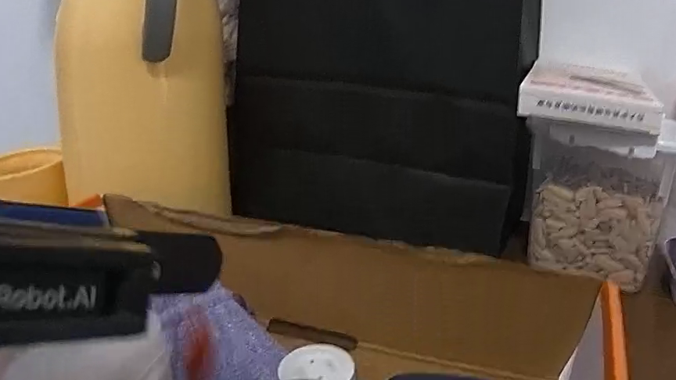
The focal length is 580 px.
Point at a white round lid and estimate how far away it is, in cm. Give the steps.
Position in the image: (320, 362)
Edges: (281, 360), (355, 368)
Apparent size = √((355 - 281)² + (368 - 360)²) = 74 px
Real size ≈ 4.0 cm
Depth = focal length · real size / apparent size = 580 · 4.0 / 74 = 31.4 cm
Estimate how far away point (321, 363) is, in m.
0.305
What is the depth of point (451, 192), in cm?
46.0
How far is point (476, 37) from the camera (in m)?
0.408
